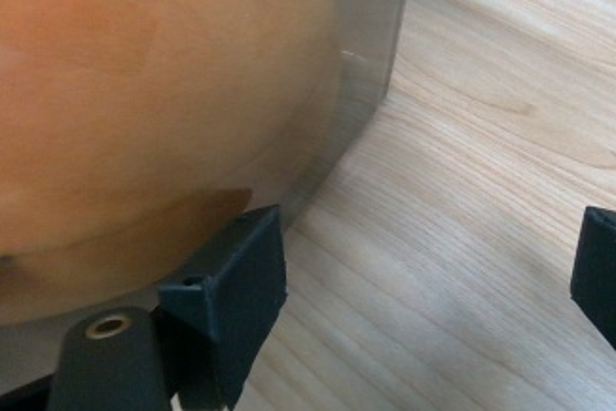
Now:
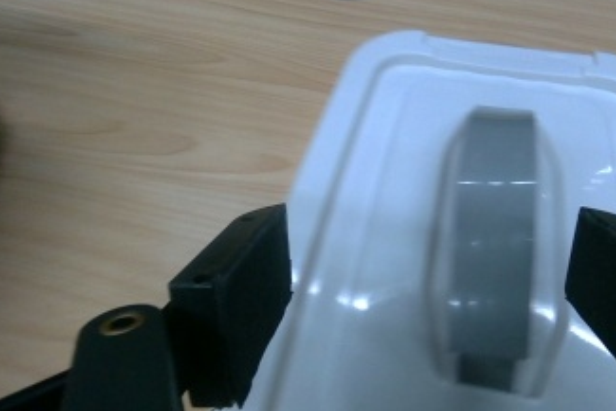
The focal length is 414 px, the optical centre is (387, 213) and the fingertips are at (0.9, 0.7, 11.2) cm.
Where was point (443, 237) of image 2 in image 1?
out of view
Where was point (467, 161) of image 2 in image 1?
out of view
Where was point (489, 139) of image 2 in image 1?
out of view
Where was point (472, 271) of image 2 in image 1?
out of view
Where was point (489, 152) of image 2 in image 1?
out of view
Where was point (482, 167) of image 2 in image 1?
out of view
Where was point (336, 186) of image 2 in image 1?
out of view
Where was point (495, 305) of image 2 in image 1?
out of view
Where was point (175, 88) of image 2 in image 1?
[589, 86]
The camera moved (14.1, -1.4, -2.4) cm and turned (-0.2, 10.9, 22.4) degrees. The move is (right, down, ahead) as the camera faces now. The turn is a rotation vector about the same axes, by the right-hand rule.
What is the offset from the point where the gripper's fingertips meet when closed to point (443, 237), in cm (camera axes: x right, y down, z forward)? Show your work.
Same point in image 1: out of view, so can't triangulate
Estimated depth ≈ 16.7 cm
Right of the camera = (x - centre x) × depth / focal length = (443 - 387) × 16.7 / 414 = 2.3 cm
Down from the camera = (y - centre y) × depth / focal length = (237 - 213) × 16.7 / 414 = 1.0 cm
Offset = (right, down, depth) - fingertips = (2.3, 1.0, 16.7) - (0.9, 0.7, 11.2) = (1.4, 0.3, 5.5) cm
Is that point where the fingertips would close? no
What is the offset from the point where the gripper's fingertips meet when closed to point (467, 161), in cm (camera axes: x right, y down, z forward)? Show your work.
Same point in image 1: out of view, so can't triangulate
Estimated depth ≈ 13.8 cm
Right of the camera = (x - centre x) × depth / focal length = (467 - 387) × 13.8 / 414 = 2.7 cm
Down from the camera = (y - centre y) × depth / focal length = (161 - 213) × 13.8 / 414 = -1.7 cm
Offset = (right, down, depth) - fingertips = (2.7, -1.7, 13.8) - (0.9, 0.7, 11.2) = (1.8, -2.4, 2.6) cm
Is that point where the fingertips would close? no
